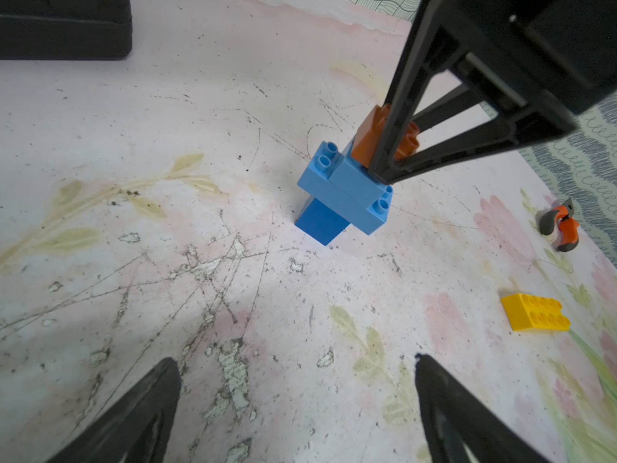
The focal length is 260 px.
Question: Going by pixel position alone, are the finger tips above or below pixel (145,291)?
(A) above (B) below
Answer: (B)

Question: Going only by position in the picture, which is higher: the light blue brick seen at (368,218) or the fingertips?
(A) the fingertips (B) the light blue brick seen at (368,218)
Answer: (B)

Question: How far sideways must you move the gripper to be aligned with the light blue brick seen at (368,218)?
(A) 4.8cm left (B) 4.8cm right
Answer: (B)

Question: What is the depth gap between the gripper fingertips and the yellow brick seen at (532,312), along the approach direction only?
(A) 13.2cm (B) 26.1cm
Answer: (A)

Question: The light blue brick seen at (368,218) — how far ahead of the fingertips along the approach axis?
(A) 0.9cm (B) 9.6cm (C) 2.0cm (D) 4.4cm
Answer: (B)

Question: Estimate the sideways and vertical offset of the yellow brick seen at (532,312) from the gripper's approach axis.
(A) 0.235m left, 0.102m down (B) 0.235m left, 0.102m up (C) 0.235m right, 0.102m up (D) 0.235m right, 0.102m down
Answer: (D)

